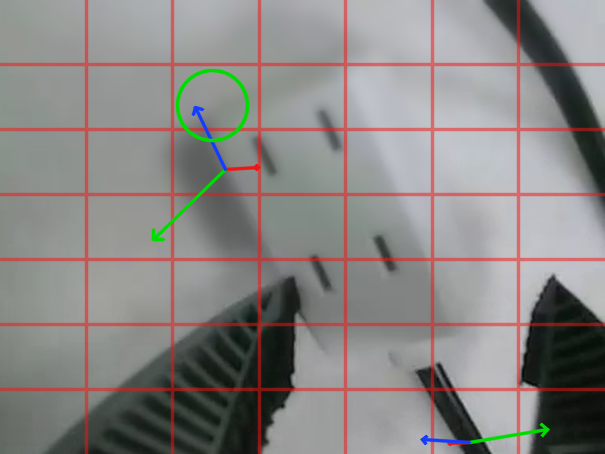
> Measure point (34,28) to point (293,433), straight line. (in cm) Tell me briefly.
Roughly 9.0 centimetres.
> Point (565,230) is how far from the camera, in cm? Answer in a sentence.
It's 12.7 centimetres away.
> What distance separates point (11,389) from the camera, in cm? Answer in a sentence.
It's roughly 14.5 centimetres from the lens.
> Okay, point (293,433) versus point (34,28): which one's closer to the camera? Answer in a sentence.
Point (34,28) sits closer.
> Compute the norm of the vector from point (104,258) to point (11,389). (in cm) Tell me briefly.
About 3.5 centimetres, straight-line.
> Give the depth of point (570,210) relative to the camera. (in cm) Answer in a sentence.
The depth is 12.6 centimetres.
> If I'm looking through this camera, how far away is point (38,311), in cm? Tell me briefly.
About 13.9 centimetres from the camera.
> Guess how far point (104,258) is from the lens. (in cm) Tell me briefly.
Somewhere near 13.5 centimetres.
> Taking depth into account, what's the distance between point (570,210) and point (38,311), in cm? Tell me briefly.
Somewhere around 10.2 centimetres.
